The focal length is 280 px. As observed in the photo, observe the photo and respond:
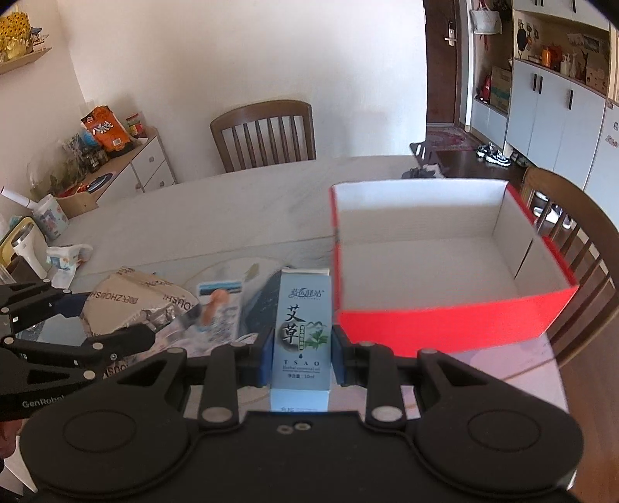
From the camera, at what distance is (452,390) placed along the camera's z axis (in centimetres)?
6.1

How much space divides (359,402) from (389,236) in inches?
10.18

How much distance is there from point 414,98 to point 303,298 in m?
1.346

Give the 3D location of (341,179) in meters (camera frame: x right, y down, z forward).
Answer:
(0.083, -0.185, 0.603)

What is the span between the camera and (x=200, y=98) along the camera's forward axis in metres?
1.075

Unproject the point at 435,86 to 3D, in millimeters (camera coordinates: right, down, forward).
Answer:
(1374, -1858, 2352)

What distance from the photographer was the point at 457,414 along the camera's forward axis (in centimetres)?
5.1

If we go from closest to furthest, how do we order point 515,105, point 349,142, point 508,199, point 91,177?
point 508,199 → point 91,177 → point 349,142 → point 515,105

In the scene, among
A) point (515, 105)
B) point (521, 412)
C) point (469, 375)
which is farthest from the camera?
point (515, 105)

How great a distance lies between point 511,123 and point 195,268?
8.669ft

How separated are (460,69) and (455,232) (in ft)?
9.702

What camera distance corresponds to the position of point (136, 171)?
0.989 meters

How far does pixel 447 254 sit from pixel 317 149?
105.6 centimetres

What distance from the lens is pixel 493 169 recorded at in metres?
1.954

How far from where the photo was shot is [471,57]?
190.4 centimetres

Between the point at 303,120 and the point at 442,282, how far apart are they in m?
1.006

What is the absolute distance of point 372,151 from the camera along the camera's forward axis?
1.315 m

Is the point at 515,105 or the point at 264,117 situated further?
the point at 515,105

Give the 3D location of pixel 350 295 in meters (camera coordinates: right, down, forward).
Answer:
(0.064, 0.041, 0.386)

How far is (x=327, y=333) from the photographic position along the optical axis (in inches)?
5.26

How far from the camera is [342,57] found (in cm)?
98.3

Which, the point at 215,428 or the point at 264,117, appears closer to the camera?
the point at 215,428

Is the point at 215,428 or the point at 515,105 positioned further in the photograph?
the point at 515,105
